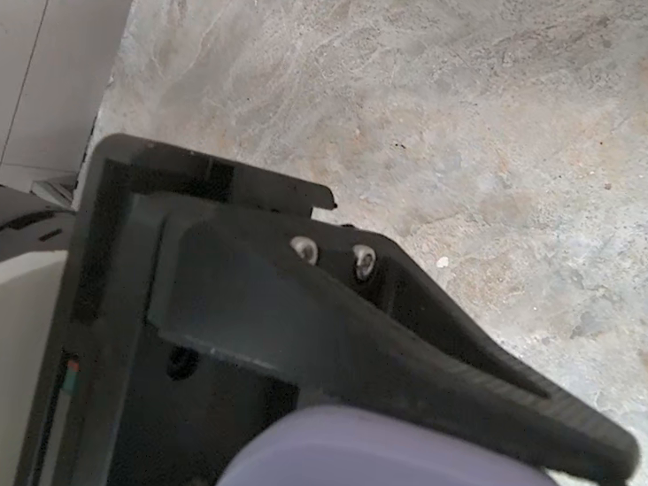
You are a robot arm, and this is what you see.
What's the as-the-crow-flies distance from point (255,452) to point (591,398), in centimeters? About 31.6 cm
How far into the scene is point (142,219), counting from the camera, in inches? About 4.3 in
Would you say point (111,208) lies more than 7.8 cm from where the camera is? Yes
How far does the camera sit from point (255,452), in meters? About 0.086 m
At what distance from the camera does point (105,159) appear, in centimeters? About 11.8 cm
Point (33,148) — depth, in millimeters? About 682 mm
